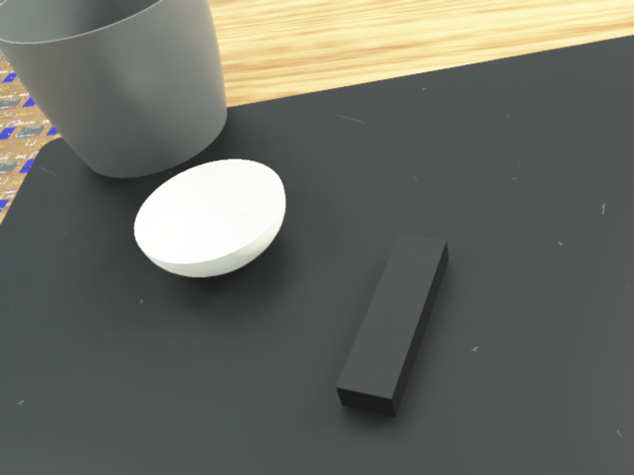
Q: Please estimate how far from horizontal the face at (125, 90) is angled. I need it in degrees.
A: 85 deg
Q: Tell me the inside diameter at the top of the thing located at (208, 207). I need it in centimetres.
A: 8 centimeters
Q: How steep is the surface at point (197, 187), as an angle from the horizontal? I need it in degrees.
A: 63 deg
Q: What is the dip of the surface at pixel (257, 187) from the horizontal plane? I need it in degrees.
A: 56 deg
